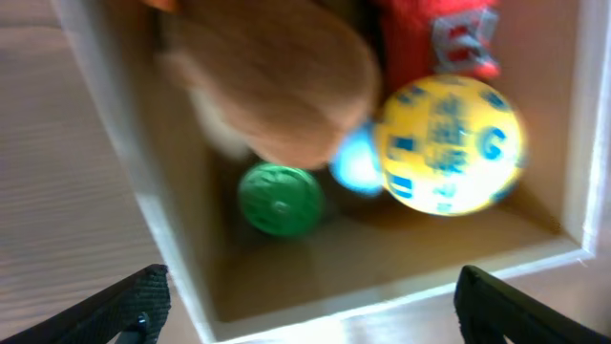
**Question:** What translation, sideways and vertical only, points the jaws at the yellow ball at pixel x=451, y=137? A rough figure will do. Reply in plain English.
**Answer:** Move 6 cm to the right and 3 cm up to align with the yellow ball at pixel x=451, y=137.

**Question:** How much left-right adjustment before the fingers are lined up with the green round toy at pixel x=279, y=191? A rough figure will do. Reply in plain English.
**Answer:** Just about 2 cm to the left.

**Question:** Tell me the along-axis distance from the gripper's tips to the yellow ball at pixel x=451, y=137. A rough figure will do. Reply in plain English.
**Answer:** 5 cm in the pointing direction.

